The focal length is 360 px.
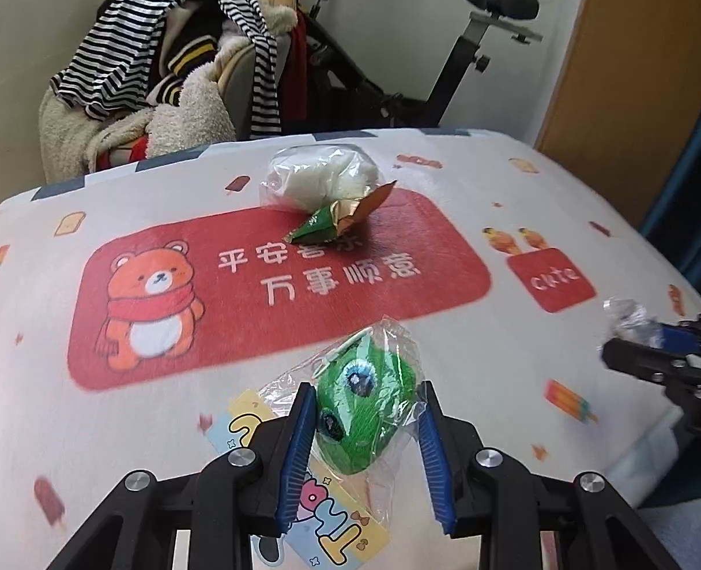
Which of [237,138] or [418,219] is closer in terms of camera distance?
[418,219]

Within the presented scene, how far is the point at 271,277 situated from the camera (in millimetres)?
292

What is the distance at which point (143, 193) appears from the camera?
372 mm

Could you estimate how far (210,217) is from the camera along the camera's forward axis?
1.131 feet

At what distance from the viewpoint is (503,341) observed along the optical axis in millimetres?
264

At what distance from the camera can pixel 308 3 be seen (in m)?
0.842

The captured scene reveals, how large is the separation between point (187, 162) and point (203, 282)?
0.773 ft

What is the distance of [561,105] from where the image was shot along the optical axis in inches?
20.85

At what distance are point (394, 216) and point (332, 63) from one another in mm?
856

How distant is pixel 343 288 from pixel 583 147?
60.4cm

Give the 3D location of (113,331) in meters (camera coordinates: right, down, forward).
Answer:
(-0.192, 0.035, 0.240)

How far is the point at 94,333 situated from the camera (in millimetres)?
235

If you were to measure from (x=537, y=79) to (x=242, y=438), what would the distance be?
127.1cm

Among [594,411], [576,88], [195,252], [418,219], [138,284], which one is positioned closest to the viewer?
[594,411]

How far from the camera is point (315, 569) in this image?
0.147 m

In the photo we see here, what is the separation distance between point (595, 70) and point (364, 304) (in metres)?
0.623

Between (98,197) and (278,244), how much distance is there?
10.90 inches

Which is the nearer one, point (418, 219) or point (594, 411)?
point (594, 411)

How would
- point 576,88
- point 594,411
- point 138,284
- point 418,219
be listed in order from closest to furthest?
point 594,411
point 138,284
point 418,219
point 576,88

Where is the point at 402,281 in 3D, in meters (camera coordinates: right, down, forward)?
(0.044, -0.003, 0.300)

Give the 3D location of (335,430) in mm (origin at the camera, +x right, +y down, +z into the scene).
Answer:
(-5, 47, 108)

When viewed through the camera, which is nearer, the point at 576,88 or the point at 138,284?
the point at 138,284

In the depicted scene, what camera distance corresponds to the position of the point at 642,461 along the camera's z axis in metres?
0.189
